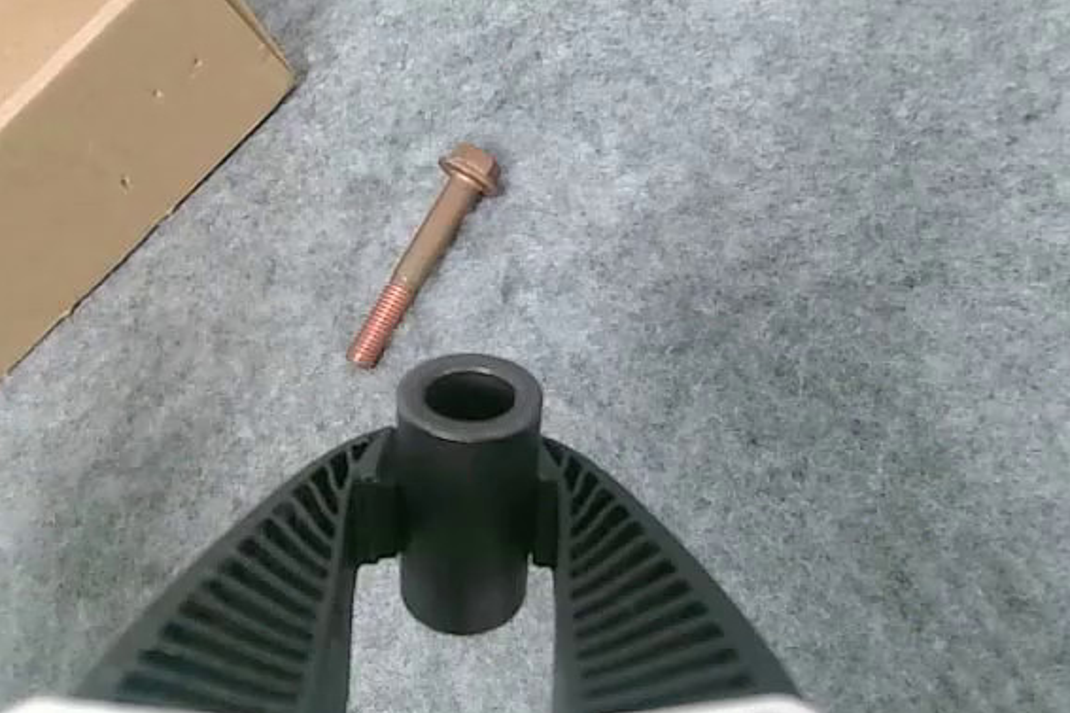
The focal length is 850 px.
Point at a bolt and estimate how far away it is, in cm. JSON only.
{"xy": [469, 165], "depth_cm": 25.8}
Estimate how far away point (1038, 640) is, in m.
0.18
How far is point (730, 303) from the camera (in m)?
0.23
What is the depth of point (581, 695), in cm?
8.3
